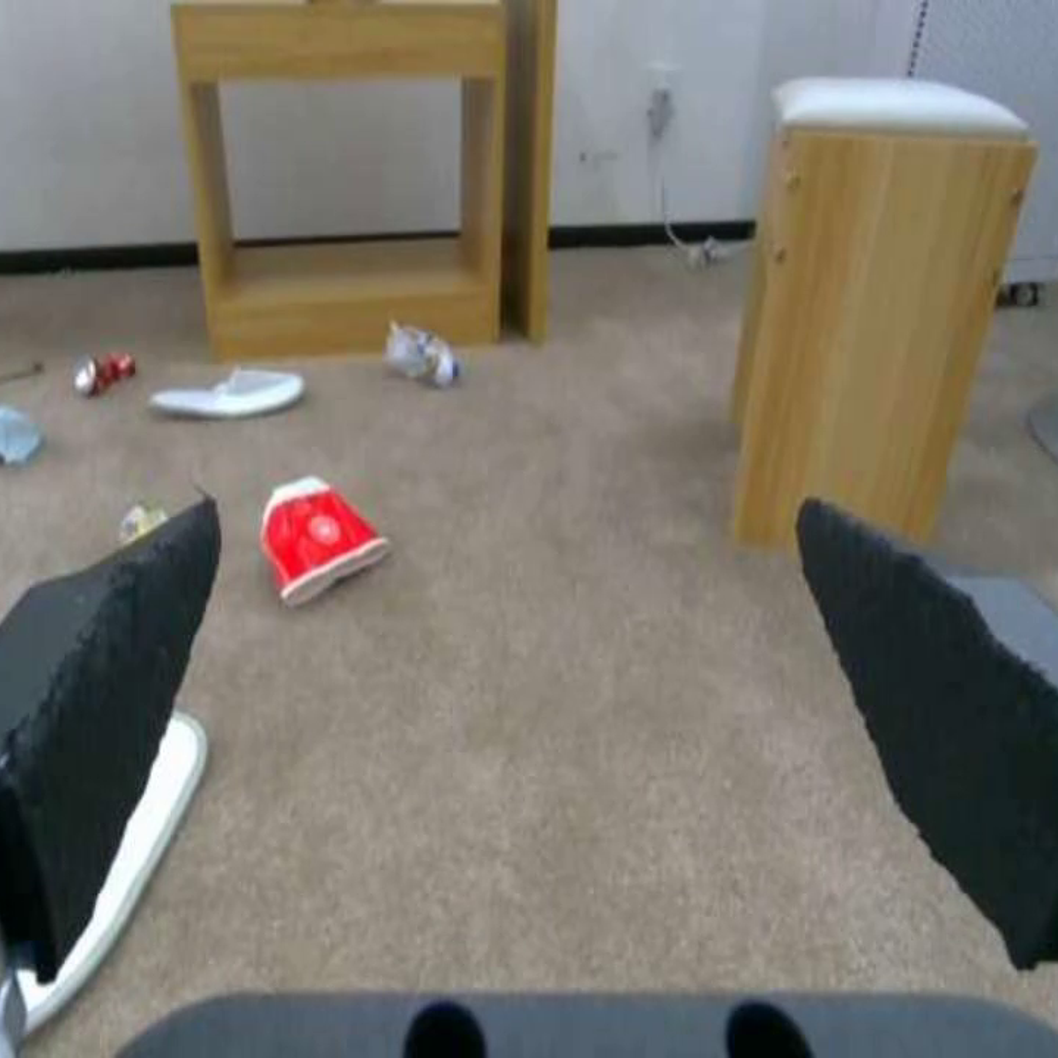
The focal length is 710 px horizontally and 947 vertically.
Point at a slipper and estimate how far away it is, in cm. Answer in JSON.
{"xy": [249, 391], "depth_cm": 123.8}
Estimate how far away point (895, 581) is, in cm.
9.9
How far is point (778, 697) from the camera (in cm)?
74.7
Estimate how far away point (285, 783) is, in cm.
66.0
